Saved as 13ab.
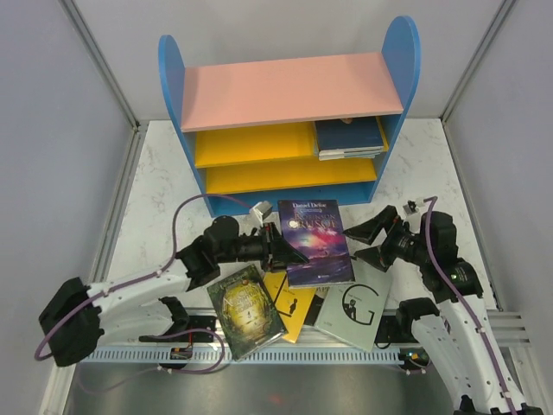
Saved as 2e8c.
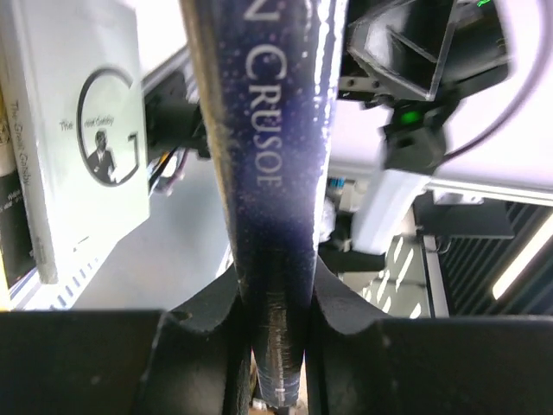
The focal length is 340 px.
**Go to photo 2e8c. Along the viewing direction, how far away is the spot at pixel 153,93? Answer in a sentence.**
It's 417 millimetres away.

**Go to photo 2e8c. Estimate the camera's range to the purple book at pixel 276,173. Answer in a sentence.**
I'd say 62 millimetres.

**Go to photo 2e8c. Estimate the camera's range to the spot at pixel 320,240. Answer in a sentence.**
Its depth is about 502 millimetres.

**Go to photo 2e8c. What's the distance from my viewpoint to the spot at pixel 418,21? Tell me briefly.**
Estimated at 198 millimetres.

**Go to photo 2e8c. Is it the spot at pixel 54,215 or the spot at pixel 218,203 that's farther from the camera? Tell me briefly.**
Farther: the spot at pixel 218,203

